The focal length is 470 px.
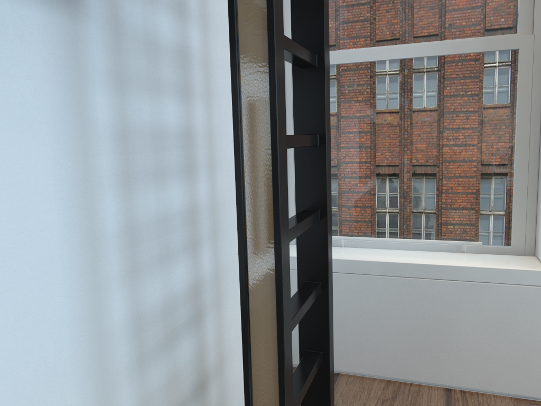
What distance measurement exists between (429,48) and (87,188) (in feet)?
6.84

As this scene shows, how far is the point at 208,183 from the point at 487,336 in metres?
1.63

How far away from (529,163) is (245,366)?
204 centimetres

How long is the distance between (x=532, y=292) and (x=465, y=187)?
2.15 feet

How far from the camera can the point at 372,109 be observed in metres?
2.76

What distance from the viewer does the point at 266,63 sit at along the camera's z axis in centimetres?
114

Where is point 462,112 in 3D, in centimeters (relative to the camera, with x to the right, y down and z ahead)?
(106, -50, 261)

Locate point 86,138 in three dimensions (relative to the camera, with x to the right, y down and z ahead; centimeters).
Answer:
(-50, -18, 128)

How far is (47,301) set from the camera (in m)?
1.16

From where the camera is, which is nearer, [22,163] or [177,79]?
[22,163]

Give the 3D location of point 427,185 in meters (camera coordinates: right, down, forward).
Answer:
(0.91, -0.10, 2.72)

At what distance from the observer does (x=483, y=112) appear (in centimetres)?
257

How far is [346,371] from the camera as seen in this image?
2706mm

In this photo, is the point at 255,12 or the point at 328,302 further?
the point at 328,302

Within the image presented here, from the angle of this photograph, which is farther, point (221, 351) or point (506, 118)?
point (506, 118)

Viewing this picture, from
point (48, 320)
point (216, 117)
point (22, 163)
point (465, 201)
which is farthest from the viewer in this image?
point (465, 201)

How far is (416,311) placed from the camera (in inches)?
98.9

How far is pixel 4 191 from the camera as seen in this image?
3.40ft

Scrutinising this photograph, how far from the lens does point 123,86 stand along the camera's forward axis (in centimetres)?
142

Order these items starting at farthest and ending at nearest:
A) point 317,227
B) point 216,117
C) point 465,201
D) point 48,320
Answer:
point 465,201, point 216,117, point 317,227, point 48,320

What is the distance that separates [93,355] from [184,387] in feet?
1.92

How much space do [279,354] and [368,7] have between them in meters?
2.22

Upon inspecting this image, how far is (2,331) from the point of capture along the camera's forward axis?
1.04 m
